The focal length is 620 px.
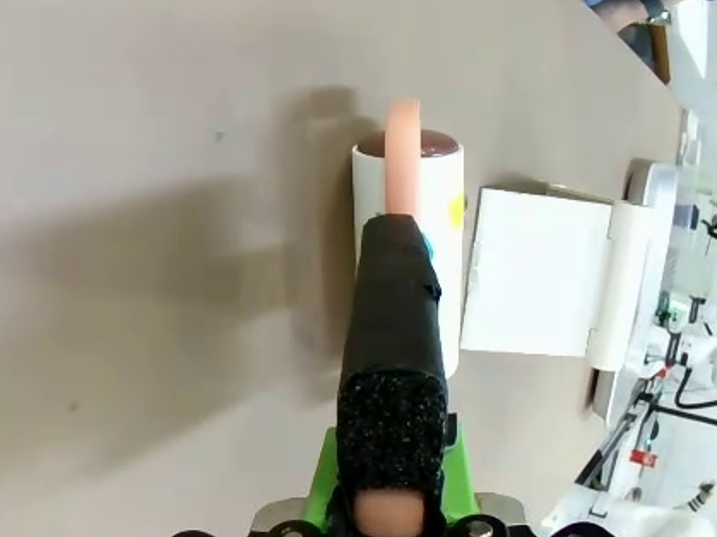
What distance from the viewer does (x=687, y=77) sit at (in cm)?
345.8

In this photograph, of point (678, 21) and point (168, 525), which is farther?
point (678, 21)

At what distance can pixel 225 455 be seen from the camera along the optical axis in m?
0.229

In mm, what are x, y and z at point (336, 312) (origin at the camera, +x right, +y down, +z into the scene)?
(-10, 19, 270)

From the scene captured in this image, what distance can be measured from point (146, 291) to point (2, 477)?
0.073 m

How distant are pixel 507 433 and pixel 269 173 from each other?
37.9 centimetres

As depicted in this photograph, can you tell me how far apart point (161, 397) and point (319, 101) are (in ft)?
0.409

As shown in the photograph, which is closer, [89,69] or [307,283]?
[89,69]

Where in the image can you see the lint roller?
(420, 192)

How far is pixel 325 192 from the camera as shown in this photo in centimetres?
24.8

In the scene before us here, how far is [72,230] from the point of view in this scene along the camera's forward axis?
16.0 cm

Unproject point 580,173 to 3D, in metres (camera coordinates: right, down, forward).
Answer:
(0.202, -0.087, 0.534)

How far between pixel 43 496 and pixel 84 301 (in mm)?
62

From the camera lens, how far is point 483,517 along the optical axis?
0.343ft

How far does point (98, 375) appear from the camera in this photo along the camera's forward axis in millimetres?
175

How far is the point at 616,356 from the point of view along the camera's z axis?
373 mm

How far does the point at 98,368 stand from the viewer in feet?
0.573

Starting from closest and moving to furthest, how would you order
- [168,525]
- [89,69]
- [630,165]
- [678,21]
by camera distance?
[89,69] < [168,525] < [630,165] < [678,21]
